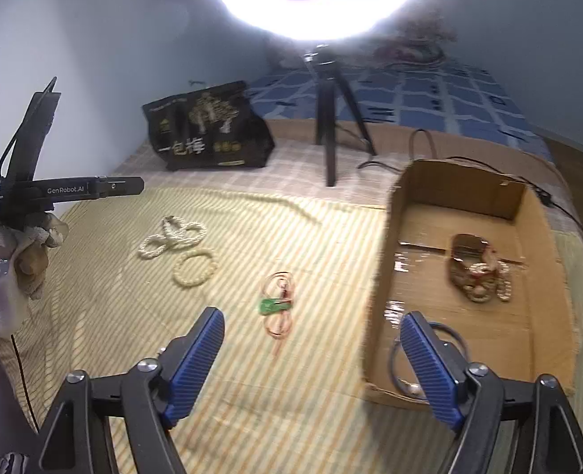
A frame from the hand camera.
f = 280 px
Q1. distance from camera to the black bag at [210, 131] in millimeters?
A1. 430 mm.

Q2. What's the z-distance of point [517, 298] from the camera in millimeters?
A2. 204 mm.

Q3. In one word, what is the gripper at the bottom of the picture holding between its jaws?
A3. Nothing

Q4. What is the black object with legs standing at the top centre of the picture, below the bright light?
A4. A tripod or stand

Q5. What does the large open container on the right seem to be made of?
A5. Brown cardboard

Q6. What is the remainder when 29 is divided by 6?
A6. Five

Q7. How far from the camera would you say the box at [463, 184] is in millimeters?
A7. 280 mm.

